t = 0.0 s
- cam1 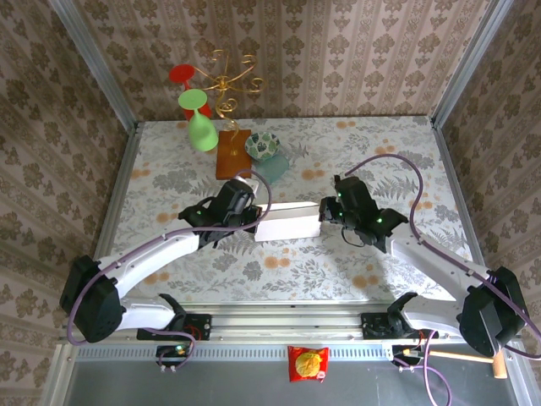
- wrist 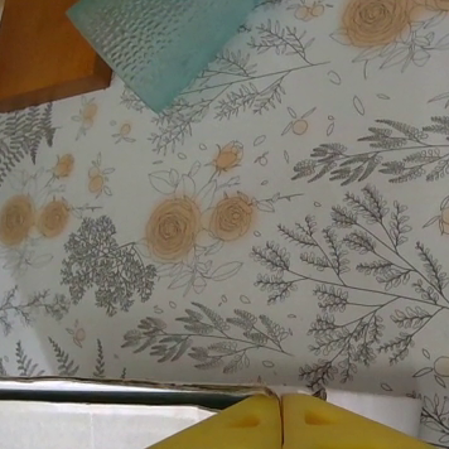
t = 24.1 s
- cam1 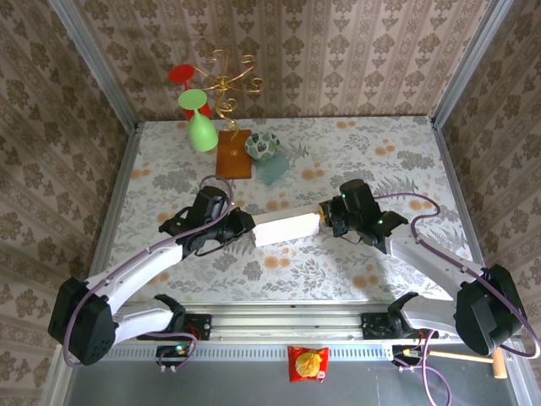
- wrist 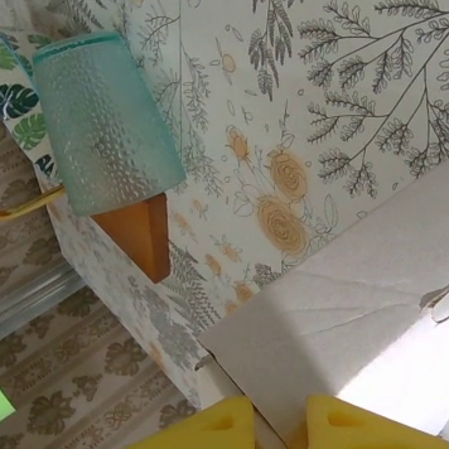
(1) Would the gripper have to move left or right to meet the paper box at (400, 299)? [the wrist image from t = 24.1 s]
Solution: right
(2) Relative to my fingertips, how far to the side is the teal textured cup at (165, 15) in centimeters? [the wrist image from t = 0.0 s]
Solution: left 6.0 cm
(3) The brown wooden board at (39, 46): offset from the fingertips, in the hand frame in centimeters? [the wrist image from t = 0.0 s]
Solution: left 18.2 cm, then up 4.4 cm, then forward 33.8 cm
